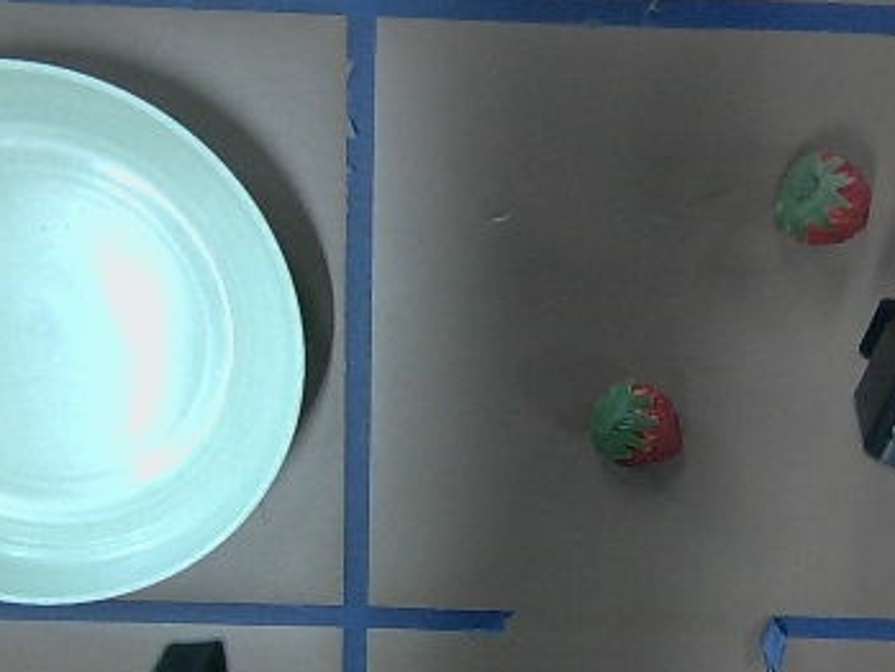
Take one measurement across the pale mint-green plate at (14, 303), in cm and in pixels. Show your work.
Real span ≈ 19.9 cm
Edge pixels: (17, 62), (17, 601)
Span in the image = 601 − 62 = 539 px
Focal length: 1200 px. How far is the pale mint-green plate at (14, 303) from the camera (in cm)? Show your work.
Distance from the camera = focal length × real span ÷ span in the image = 1200 × 19.9 ÷ 539 = 44.3 cm
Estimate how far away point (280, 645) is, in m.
0.485
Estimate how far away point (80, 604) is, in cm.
47.8
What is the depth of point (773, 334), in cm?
44.8
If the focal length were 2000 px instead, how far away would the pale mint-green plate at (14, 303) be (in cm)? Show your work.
Distance from the camera = focal length × real span ÷ span in the image = 2000 × 19.9 ÷ 539 = 73.8 cm
